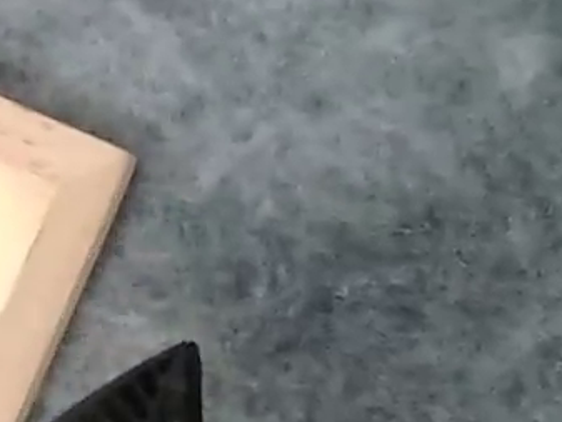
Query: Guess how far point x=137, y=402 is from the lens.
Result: 110 millimetres.
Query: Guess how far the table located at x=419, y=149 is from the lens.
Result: 146 millimetres.
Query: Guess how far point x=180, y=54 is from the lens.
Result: 143 millimetres.
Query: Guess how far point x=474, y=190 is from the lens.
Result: 147 millimetres.
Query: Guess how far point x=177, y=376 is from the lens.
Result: 117 millimetres.
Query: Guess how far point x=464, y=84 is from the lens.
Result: 147 millimetres.
